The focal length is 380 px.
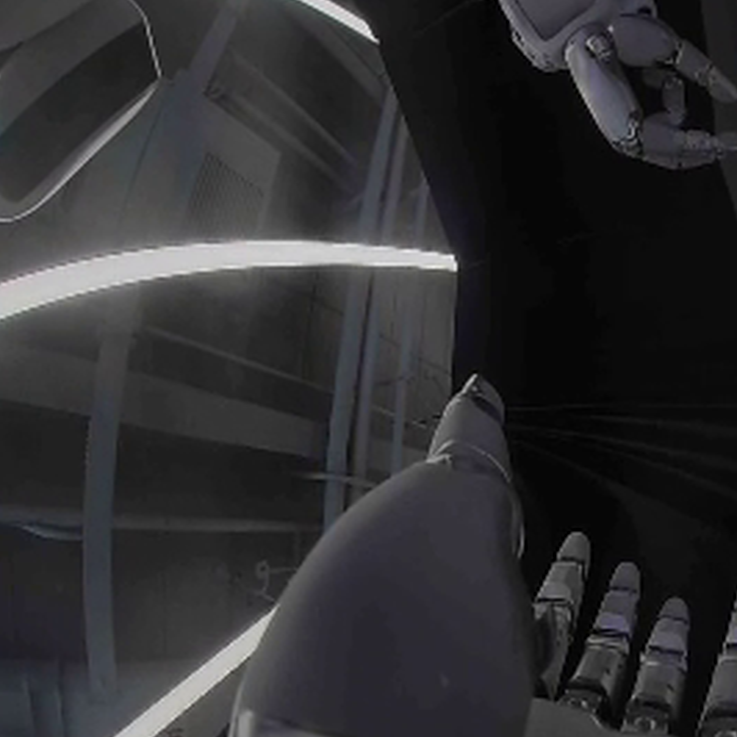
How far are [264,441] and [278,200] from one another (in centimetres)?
118.8

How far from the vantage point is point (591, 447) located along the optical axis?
1085 mm

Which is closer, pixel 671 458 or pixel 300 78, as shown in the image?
pixel 671 458

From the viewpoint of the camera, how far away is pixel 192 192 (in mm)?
2047

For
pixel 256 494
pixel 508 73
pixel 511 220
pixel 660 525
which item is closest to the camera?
pixel 660 525

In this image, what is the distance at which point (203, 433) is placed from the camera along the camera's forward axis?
2.00 meters

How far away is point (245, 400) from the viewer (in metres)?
2.16

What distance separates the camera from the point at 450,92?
131.0 cm

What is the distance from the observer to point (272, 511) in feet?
7.27

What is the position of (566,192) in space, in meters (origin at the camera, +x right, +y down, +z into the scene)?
(0.733, -0.598, 1.315)

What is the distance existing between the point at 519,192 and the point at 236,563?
6.938 feet

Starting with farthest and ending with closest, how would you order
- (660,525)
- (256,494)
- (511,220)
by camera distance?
(256,494) > (511,220) > (660,525)

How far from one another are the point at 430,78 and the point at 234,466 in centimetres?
178.6

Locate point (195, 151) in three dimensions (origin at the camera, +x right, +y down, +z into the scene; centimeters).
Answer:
(-103.0, -101.2, 205.0)

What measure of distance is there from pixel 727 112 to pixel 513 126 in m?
1.02

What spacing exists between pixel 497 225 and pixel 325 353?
1268 mm

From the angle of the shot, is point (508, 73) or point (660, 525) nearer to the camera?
point (660, 525)

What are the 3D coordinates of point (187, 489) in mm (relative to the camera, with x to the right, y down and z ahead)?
(-996, 458, 1915)

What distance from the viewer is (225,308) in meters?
2.11

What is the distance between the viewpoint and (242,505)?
82.88 inches

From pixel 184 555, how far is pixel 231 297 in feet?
3.71

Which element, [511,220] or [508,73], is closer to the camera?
[508,73]

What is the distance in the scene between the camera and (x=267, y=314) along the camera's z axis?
226.3 cm
